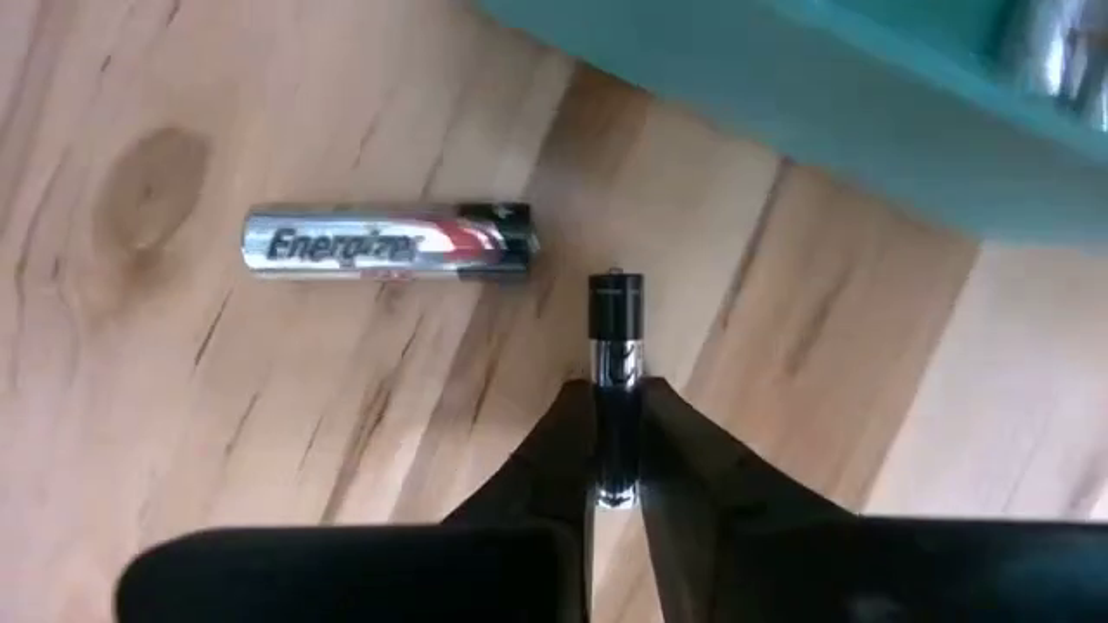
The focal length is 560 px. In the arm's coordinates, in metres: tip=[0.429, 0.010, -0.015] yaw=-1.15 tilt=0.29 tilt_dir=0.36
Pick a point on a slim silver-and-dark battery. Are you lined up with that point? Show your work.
Slim silver-and-dark battery: pixel (615, 372)
Where the gripper would land: (616, 410)
Offset right in the image ≈ -0.002 m
Offset up in the image ≈ 0.011 m
Image right, in the arm's axes = (cos(yaw), sin(yaw)) = (cos(-1.15), sin(-1.15)) = (0.408, -0.913)
Image up, in the arm's axes = (-sin(yaw), cos(yaw)) = (0.913, 0.408)
Move = offset right × image right + offset up × image up = -0.002 × (0.408, -0.913) + 0.011 × (0.913, 0.408) = (0.009, 0.006) m
New position = tip + move = (0.429, 0.010) + (0.009, 0.006) = (0.438, 0.016) m
Distance to move = √(0.009² + 0.006²) = 0.011 m
Lined up (within 0.02 m)? 0.011 < 0.02, so yes
